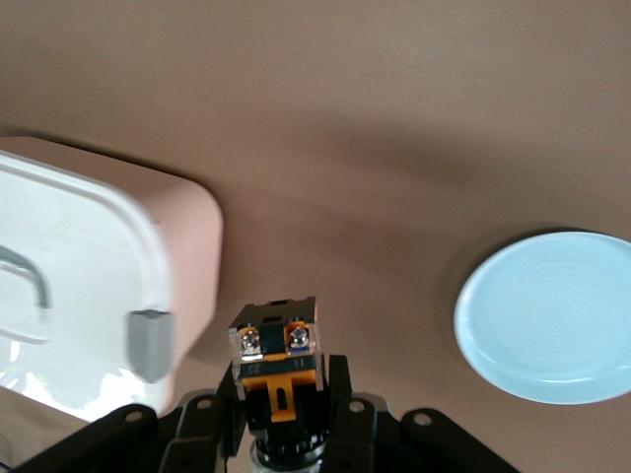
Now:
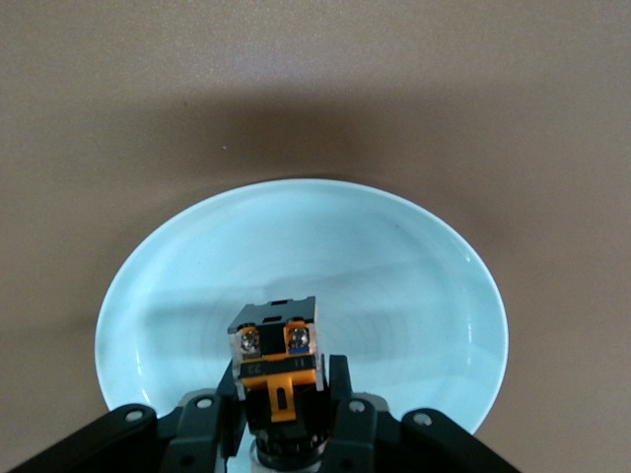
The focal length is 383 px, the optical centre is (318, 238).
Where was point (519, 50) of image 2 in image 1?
out of view
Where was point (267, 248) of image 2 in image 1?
[577, 256]
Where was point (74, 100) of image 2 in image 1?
[532, 167]
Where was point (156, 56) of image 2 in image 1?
[579, 163]
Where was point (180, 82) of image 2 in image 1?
[583, 175]
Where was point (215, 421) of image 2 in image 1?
on the gripper
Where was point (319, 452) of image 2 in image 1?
moved
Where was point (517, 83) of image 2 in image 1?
out of view
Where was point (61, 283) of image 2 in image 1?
[469, 235]
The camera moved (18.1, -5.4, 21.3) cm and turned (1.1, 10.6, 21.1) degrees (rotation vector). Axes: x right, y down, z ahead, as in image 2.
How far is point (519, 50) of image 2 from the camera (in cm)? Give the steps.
Same point in image 1: out of view, so can't triangulate
Estimated depth ≈ 14.2 cm
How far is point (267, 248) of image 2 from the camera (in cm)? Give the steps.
Same point in image 1: (577, 256)
Lens distortion: small
Without the rotation = (577, 256) rotated by (-1.1, -10.6, -21.1) degrees = (477, 188)
Disparity in x = 477 - 267 = 210 px
Pixels from centre = 477 - 318 = 159 px
Depth = (focal length * move right - pixels from centre * move ahead) / disparity = (383 * 18.1 - 159 * 21.3) / 210 = (6932.3 - 3386.7) / 210 = 3545.6 / 210 = 16.9 cm
